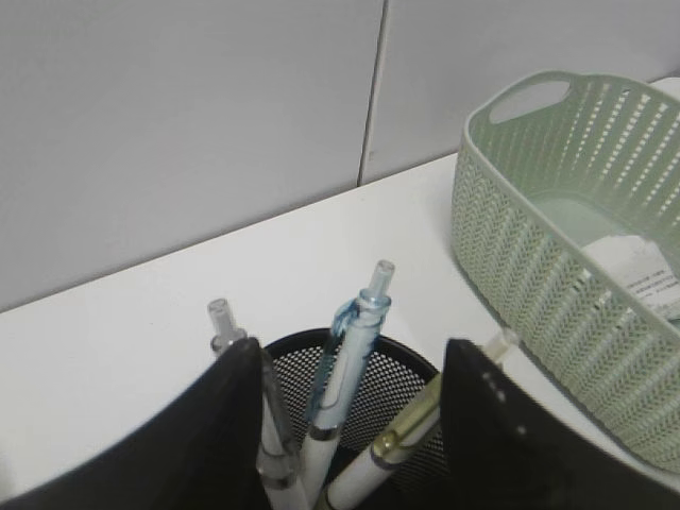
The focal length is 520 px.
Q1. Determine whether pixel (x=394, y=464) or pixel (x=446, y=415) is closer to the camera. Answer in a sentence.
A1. It's pixel (x=446, y=415).

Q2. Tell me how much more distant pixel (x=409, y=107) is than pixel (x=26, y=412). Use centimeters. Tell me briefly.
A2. Roughly 10.7 centimeters.

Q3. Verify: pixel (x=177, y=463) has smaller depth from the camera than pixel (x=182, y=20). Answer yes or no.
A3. yes

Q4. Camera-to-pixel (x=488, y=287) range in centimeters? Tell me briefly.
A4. 29.1 centimeters or so.

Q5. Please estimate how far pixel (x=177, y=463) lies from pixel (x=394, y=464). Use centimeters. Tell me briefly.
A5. Roughly 10.7 centimeters in a straight line.

